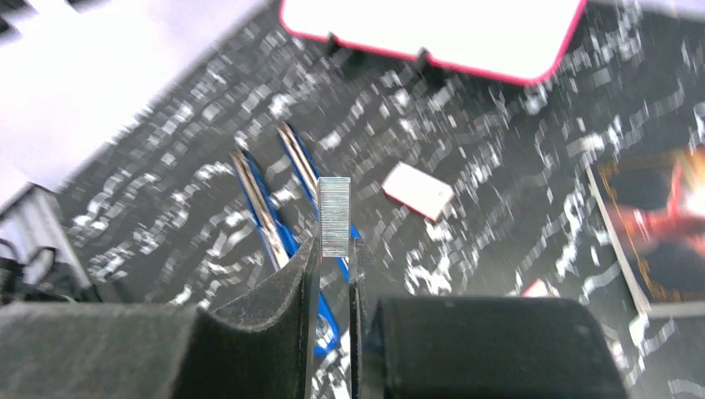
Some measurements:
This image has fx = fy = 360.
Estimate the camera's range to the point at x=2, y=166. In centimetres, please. Roughly 58.7 centimeters.
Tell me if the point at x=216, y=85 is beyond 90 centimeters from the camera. nope
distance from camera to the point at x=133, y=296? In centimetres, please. Roughly 45.3 centimeters from the viewpoint.
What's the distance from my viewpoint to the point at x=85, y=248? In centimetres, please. 52.2 centimeters, roughly.
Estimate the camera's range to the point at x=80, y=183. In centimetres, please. It's about 60.5 centimeters away.
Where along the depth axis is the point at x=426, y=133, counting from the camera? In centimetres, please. 43.9 centimeters or so.
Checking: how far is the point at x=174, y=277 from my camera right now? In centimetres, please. About 44.7 centimeters.
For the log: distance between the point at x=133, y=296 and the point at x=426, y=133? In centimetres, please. That's roughly 42.0 centimeters.
